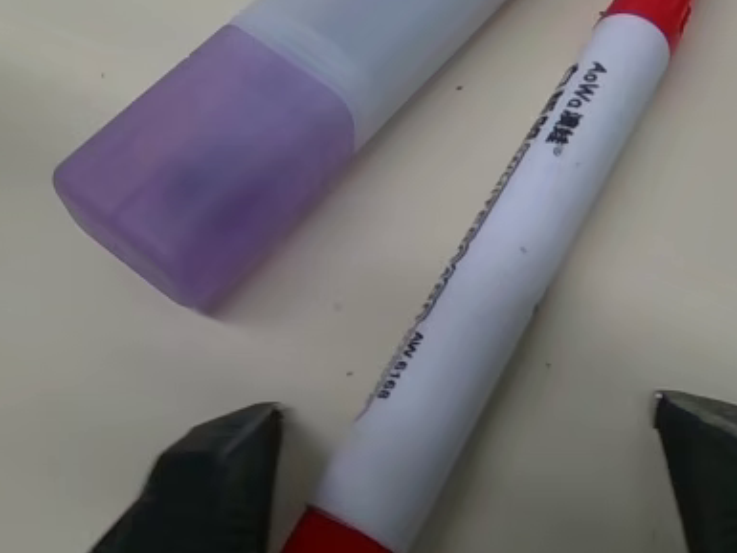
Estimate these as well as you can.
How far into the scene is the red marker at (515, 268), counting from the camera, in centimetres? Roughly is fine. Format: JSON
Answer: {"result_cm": 10}
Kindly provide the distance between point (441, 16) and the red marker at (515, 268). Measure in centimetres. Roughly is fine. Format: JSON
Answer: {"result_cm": 4}
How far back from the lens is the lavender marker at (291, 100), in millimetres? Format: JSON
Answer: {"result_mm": 111}
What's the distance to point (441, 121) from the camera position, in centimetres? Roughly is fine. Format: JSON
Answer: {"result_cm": 13}
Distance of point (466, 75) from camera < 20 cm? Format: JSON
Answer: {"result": true}
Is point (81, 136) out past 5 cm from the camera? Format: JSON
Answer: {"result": true}
